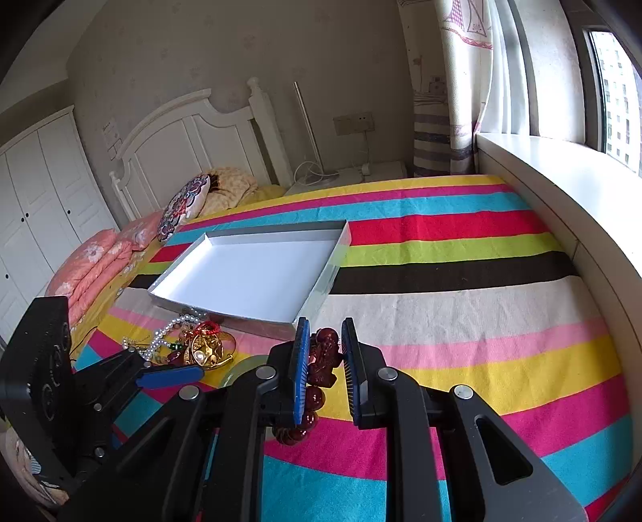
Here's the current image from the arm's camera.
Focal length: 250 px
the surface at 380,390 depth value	7 cm
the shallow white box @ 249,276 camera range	33 cm
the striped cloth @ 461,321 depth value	19 cm
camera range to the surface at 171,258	48 cm
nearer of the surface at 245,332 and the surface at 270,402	the surface at 270,402
